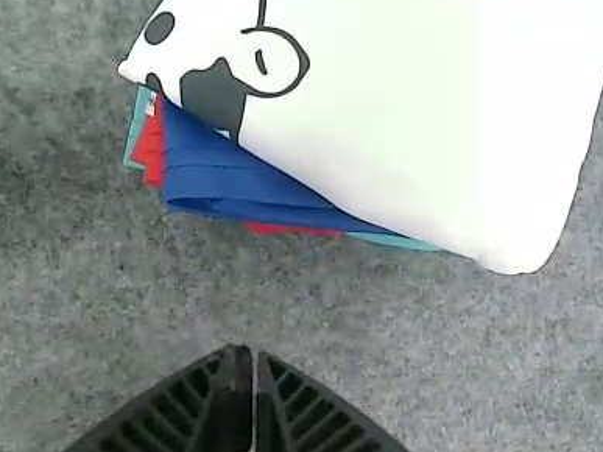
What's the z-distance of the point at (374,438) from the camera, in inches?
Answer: About 4.2 inches from the camera.
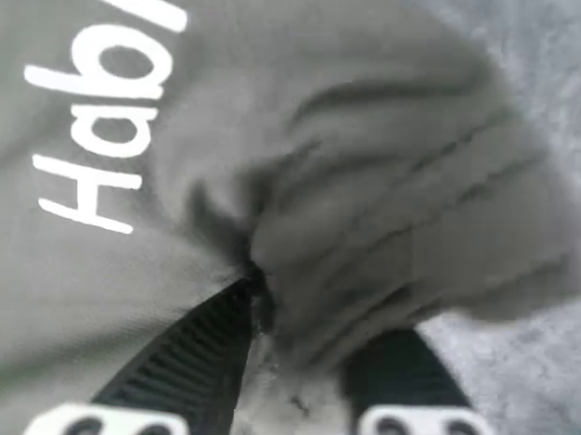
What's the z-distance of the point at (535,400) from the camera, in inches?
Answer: About 5.8 inches from the camera.
